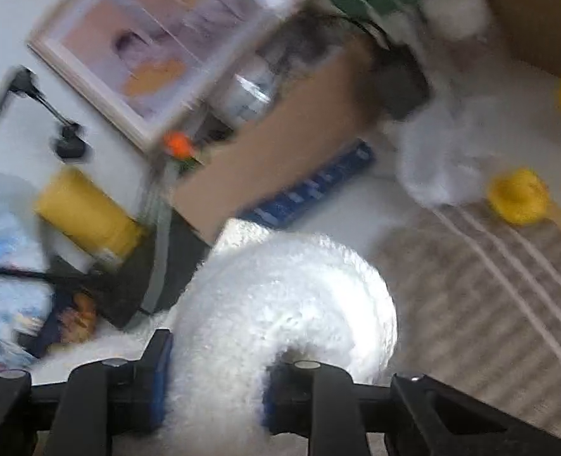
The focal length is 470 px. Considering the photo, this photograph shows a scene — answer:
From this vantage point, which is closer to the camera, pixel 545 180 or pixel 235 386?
pixel 235 386

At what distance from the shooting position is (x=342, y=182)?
0.481 metres

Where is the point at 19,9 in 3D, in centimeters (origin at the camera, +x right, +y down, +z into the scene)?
(-33.0, -29.1, 49.8)

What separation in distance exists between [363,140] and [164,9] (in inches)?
11.42

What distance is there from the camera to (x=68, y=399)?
74 mm

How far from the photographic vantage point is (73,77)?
0.547 metres

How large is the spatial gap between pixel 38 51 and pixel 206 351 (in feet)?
1.868

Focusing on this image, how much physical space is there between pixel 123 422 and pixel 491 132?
410mm

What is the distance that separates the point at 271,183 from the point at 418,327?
0.256 meters

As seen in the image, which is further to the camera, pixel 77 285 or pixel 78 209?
pixel 78 209

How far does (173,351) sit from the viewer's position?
0.365 ft

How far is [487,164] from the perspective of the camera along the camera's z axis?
1.104 ft

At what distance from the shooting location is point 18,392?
0.241 ft

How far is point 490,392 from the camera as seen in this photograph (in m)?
0.262

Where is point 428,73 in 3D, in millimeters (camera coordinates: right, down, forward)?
(157, -158, 454)

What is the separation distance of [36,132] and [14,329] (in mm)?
274

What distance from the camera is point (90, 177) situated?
0.640m

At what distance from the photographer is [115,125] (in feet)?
1.899

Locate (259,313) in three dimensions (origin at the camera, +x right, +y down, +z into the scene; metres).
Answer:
(-0.005, 0.021, 0.115)

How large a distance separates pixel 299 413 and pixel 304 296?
0.034 m

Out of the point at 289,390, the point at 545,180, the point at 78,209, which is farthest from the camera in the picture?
the point at 78,209

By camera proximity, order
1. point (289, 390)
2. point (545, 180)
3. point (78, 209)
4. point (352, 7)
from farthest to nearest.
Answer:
point (78, 209) → point (352, 7) → point (545, 180) → point (289, 390)

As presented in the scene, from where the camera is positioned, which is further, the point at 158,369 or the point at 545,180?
the point at 545,180
